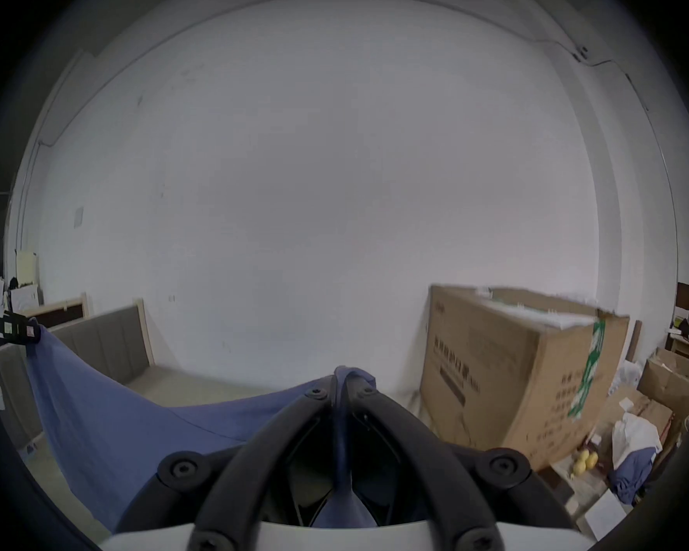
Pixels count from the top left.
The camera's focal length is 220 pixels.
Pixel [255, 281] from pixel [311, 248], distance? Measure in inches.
Approximately 11 inches.
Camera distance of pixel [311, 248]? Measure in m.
Approximately 0.89 metres.
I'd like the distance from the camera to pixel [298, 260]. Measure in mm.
Approximately 892 millimetres.
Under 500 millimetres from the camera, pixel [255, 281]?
No.
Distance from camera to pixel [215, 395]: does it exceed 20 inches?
Yes.
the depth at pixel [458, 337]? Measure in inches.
Approximately 23 inches.
